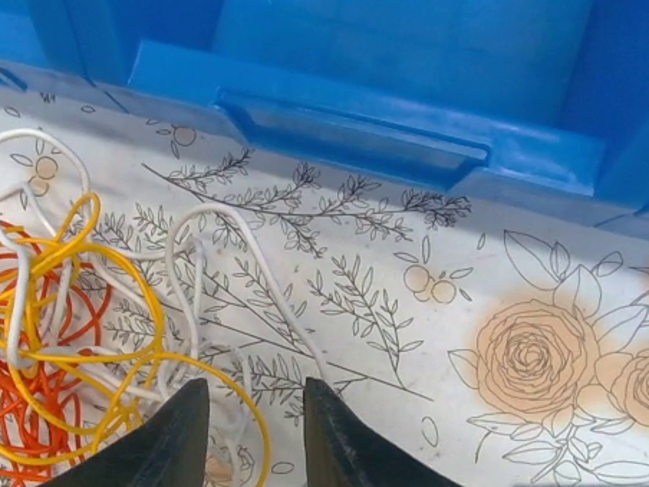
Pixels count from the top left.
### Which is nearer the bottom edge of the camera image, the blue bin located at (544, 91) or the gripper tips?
the gripper tips

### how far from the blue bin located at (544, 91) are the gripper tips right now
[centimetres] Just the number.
14.4

